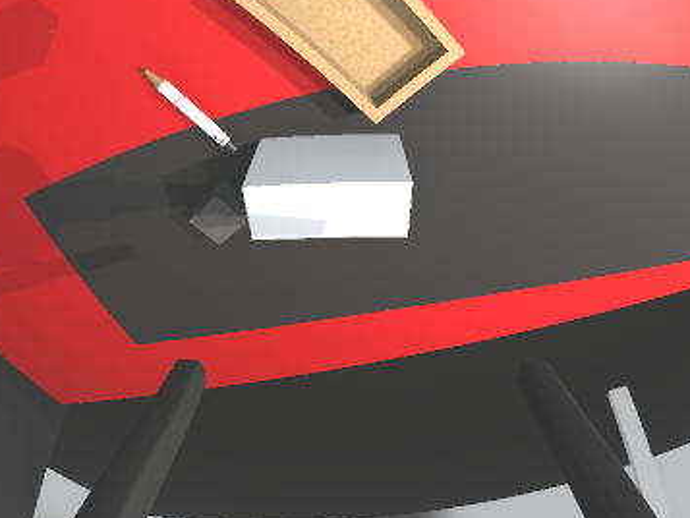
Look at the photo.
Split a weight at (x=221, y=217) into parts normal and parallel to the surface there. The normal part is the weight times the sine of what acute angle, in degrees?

89

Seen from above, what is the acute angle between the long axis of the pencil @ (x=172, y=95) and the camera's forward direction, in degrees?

39

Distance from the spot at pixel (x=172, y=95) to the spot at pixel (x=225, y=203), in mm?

83

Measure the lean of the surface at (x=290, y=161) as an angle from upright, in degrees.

0

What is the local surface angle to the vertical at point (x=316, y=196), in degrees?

90

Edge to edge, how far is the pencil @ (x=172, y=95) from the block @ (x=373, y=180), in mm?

15

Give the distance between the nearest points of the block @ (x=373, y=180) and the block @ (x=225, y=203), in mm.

21

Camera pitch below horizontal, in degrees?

49

